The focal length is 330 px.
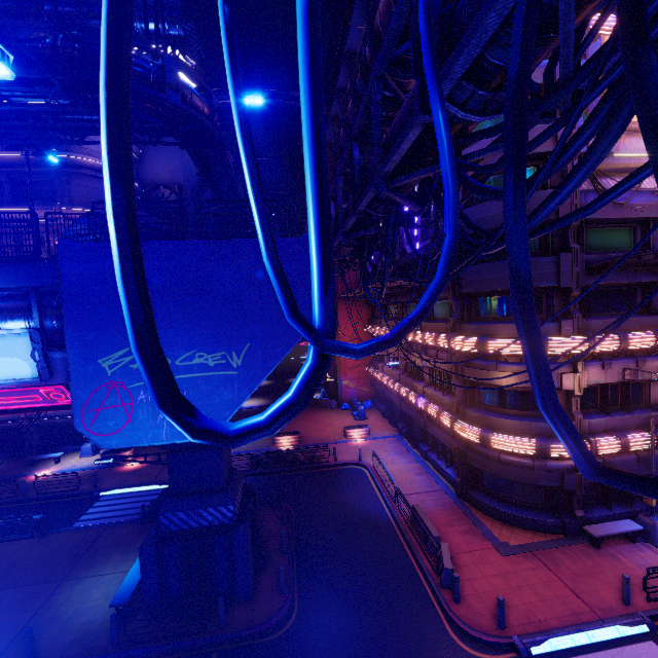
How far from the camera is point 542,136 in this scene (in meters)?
3.96

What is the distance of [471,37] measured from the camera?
3676 millimetres

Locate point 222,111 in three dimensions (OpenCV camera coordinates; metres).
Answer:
(-4.10, -8.37, 12.66)

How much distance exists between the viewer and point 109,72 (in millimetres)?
1198

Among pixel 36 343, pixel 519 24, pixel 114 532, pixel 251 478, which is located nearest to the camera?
pixel 519 24

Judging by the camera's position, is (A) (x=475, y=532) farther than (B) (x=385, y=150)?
Yes

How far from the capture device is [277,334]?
10.3 meters

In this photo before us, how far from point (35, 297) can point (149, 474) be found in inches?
750

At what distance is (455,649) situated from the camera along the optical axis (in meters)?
10.8

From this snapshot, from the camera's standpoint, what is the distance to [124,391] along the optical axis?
32.2ft

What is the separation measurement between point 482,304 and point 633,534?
1214cm

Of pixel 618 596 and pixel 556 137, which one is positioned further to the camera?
pixel 556 137

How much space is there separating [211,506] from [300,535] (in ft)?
19.7

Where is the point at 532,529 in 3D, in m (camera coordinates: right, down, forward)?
(9.82, 9.72, 15.91)

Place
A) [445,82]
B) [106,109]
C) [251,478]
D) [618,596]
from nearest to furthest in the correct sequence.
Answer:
[106,109]
[445,82]
[618,596]
[251,478]

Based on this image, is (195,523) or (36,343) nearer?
(36,343)

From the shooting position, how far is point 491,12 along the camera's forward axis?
3.34 meters

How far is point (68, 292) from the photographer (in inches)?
374

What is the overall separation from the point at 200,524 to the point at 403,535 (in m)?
9.67

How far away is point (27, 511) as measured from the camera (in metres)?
20.4

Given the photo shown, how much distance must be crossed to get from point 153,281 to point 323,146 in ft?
32.5

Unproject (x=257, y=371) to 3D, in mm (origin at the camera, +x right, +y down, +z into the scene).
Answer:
(-2236, 1335, 10297)

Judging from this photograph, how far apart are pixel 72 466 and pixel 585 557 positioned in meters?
33.7
